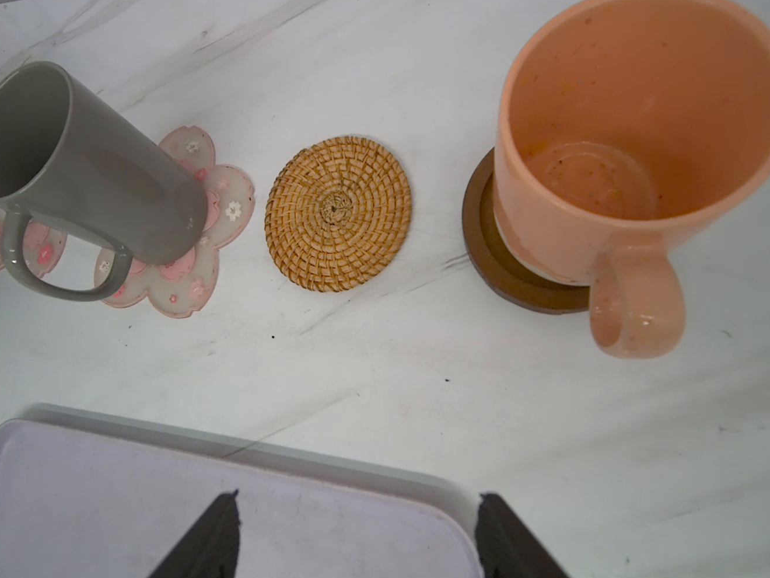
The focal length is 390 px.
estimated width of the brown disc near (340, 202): 106 millimetres
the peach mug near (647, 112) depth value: 182 millimetres
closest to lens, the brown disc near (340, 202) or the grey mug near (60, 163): the grey mug
